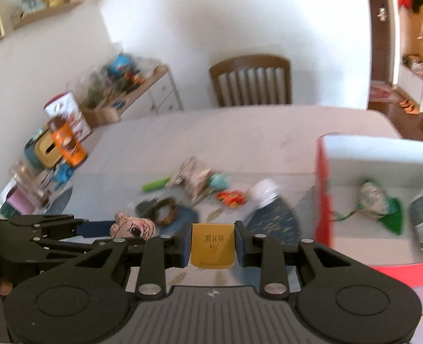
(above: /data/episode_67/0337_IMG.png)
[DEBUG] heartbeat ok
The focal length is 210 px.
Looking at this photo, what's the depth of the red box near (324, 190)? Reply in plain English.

Close to 25.3 centimetres.

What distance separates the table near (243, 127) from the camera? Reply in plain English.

Close to 56.5 centimetres.

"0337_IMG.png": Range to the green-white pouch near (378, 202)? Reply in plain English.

The depth is 26.2 centimetres.

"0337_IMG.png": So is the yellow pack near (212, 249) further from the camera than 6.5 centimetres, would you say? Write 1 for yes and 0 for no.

1

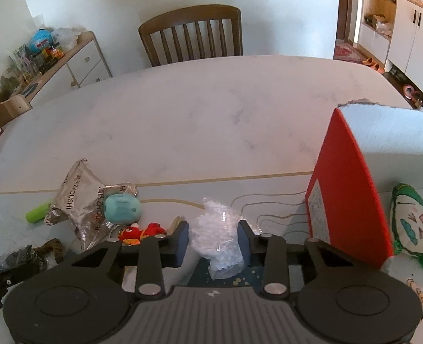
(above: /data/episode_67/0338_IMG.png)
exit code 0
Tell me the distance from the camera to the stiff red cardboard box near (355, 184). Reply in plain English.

The stiff red cardboard box near (355, 184) sits about 9.4 centimetres away.

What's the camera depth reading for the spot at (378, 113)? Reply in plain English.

It's about 10.9 centimetres away.

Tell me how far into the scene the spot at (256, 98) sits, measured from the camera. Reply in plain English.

It's about 29.7 centimetres away.

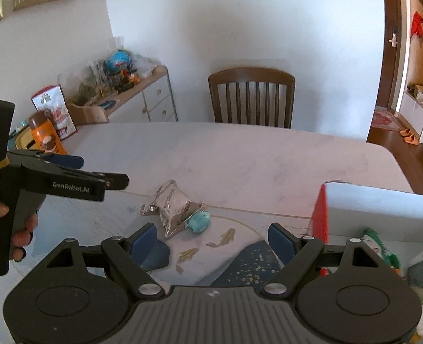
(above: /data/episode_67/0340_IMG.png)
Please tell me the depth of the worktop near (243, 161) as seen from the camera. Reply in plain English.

Its depth is about 47.5 centimetres.

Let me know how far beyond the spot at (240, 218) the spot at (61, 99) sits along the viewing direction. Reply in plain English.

Around 28.6 centimetres, I think.

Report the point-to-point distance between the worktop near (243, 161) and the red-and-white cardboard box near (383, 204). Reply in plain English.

Estimated: 30.8 centimetres.

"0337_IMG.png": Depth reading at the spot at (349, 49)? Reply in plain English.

Looks like 89.9 centimetres.

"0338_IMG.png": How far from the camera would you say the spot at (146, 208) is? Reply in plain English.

The depth is 21.6 centimetres.

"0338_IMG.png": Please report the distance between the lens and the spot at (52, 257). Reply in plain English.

I'd say 19.1 centimetres.

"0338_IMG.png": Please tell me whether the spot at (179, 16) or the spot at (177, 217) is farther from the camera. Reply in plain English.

I think the spot at (179, 16).

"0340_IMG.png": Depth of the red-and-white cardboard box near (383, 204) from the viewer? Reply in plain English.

23.1 centimetres.

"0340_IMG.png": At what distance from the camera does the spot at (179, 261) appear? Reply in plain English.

Roughly 30.8 centimetres from the viewpoint.

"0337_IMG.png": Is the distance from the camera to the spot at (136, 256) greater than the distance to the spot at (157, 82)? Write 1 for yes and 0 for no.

0

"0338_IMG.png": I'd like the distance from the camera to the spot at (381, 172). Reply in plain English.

About 15.3 centimetres.

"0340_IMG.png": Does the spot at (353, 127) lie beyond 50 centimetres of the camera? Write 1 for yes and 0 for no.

1

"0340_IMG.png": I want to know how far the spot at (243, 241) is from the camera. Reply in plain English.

It's roughly 32.4 centimetres from the lens.

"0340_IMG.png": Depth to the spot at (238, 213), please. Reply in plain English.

Its depth is about 36.8 centimetres.

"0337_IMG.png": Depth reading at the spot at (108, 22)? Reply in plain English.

About 106.0 centimetres from the camera.

